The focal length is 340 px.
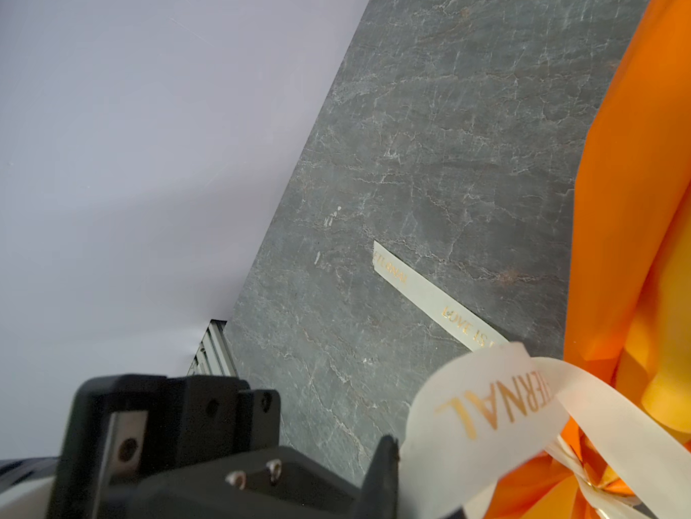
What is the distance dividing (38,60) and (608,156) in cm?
60.8

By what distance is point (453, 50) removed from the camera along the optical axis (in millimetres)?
358

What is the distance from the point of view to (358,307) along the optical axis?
387mm

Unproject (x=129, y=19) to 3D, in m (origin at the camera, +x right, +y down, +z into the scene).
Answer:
(-0.260, -0.278, 0.476)

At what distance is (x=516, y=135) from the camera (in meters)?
0.28

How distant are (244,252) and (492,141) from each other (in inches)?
18.83

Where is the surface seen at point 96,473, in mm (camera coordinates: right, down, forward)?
(-69, 57, 112)

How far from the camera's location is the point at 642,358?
129mm

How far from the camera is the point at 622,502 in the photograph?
13.6 cm

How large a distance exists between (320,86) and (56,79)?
0.32m

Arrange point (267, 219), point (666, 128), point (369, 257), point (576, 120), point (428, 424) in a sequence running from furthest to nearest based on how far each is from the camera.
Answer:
point (267, 219)
point (369, 257)
point (576, 120)
point (666, 128)
point (428, 424)

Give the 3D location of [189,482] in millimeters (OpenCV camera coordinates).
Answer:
(-41, 57, 102)

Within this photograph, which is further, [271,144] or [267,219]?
[267,219]

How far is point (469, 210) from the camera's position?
0.977 feet

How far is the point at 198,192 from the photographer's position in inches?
22.98

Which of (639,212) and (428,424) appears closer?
(428,424)

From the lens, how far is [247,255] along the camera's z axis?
65.2 cm

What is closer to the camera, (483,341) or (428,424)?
(428,424)

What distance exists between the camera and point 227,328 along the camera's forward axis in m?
0.64

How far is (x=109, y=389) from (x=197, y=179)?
1.664 ft

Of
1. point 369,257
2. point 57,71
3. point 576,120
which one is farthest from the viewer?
point 57,71

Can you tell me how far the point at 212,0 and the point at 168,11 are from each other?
0.185ft

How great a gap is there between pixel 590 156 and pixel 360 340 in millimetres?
276
